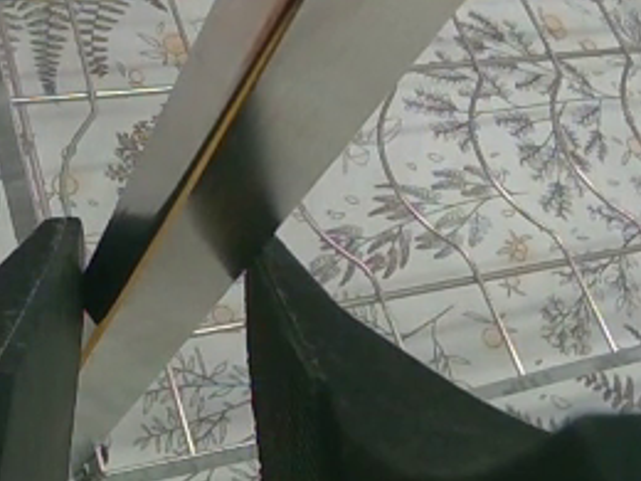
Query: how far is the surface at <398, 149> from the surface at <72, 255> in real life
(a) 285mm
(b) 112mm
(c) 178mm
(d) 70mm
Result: a
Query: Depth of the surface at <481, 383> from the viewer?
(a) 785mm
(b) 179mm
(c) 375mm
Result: c
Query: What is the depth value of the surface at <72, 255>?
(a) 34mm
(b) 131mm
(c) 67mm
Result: b
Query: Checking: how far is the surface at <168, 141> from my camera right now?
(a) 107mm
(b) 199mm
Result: a
